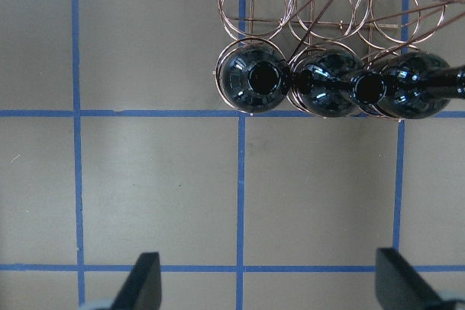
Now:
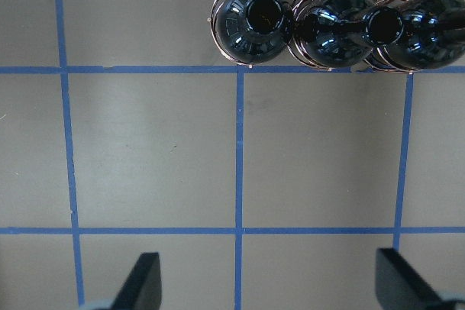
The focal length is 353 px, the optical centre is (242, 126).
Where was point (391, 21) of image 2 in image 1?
[374, 85]
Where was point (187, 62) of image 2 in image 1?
[192, 106]
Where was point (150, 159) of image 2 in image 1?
[156, 198]
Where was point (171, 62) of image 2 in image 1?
[177, 106]
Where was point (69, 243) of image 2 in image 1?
[73, 280]
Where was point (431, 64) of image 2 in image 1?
[417, 115]
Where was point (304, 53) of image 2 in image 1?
[300, 102]
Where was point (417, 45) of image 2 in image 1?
[403, 98]
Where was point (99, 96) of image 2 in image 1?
[109, 138]
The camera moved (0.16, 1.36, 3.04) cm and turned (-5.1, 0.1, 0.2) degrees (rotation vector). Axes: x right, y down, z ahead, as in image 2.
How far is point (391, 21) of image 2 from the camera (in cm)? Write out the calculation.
In image 1: (374, 85)
Lens distortion: small
Corrected for the turn = (374, 85) rotated by (5.1, -0.1, -0.2) degrees = (375, 52)
Disparity in y = 52 - 21 = 31 px
Pixels from centre = 52 - 126 = -74 px
Depth = (focal length * move down - pixels from centre * move ahead) / disparity = (353 * 1.36 - (-74) * 3.04) / 31 = (480.08 - (-224.96)) / 31 = 705.04 / 31 = 22.7 cm
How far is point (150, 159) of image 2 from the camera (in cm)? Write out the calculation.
In image 1: (156, 198)
Lens distortion: small
Corrected for the turn = (156, 198) rotated by (5.1, -0.1, -0.2) degrees = (157, 166)
Disparity in x = 157 - 150 = 7 px, too small to triangulate
Depth by eye ~ 50.9 cm
